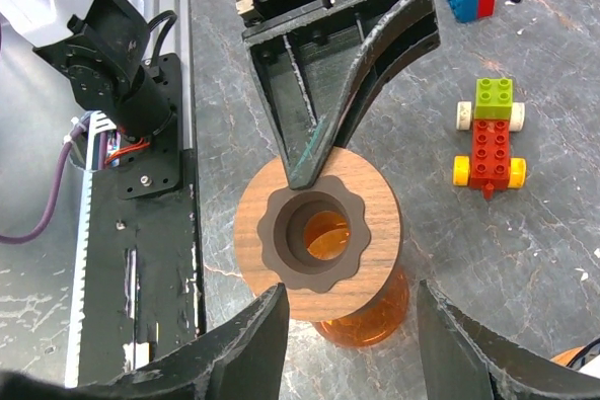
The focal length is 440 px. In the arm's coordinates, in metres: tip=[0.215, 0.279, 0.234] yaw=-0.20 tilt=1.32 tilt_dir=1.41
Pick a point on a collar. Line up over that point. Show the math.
Collar: pixel (319, 235)
Going straight down, the gripper lands at: (391, 380)
Gap right in the picture ~ -0.035 m
Gap up in the picture ~ 0.070 m
Picture right, in the arm's axes = (cos(yaw), sin(yaw)) = (cos(-0.20), sin(-0.20)) = (0.980, -0.199)
Picture up, in the arm's axes = (-sin(yaw), cos(yaw)) = (0.199, 0.980)
Move = gap right * picture right + gap up * picture up = -0.035 * (0.980, -0.199) + 0.070 * (0.199, 0.980) = (-0.020, 0.076) m
Target = tip + move = (0.215, 0.279) + (-0.020, 0.076) = (0.195, 0.355) m
Length of the move = sqrt((-0.020)**2 + 0.076**2) = 0.079 m
Lined up before the move (within 0.02 m)? 0.079 >= 0.02, so no
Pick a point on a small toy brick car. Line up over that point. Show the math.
Small toy brick car: pixel (484, 142)
Going straight down, the gripper lands at: (391, 380)
Gap right in the picture ~ 0.092 m
Gap up in the picture ~ 0.200 m
Picture right, in the arm's axes = (cos(yaw), sin(yaw)) = (cos(-0.20), sin(-0.20)) = (0.980, -0.199)
Picture up, in the arm's axes = (-sin(yaw), cos(yaw)) = (0.199, 0.980)
Move = gap right * picture right + gap up * picture up = 0.092 * (0.980, -0.199) + 0.200 * (0.199, 0.980) = (0.130, 0.178) m
Target = tip + move = (0.215, 0.279) + (0.130, 0.178) = (0.345, 0.457) m
Length of the move = sqrt(0.130**2 + 0.178**2) = 0.220 m
Lined up before the move (within 0.02 m)? 0.220 >= 0.02, so no
